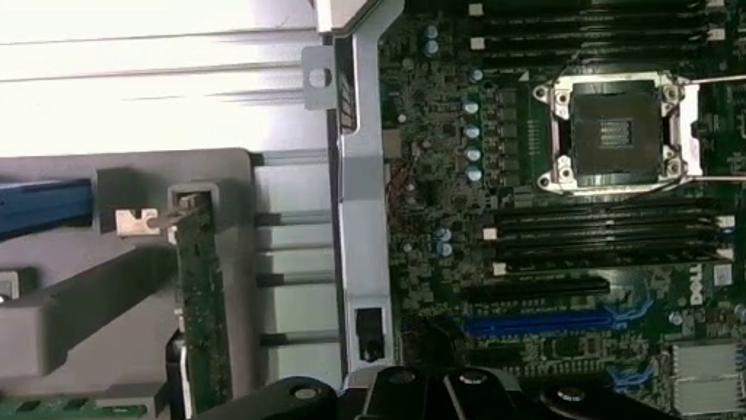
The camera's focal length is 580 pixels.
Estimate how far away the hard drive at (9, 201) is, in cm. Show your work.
Physical span ≈ 2.6 cm
Opposite edges: (7, 182), (15, 237)
Span in pixels = √((15 − 7)² + (237 − 182)²) = 56 px
Depth = focal length × physical span / span in pixels = 580 × 2.6 / 56 = 26.9 cm
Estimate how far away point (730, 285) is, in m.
0.37
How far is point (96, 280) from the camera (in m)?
0.29
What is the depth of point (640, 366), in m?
0.37
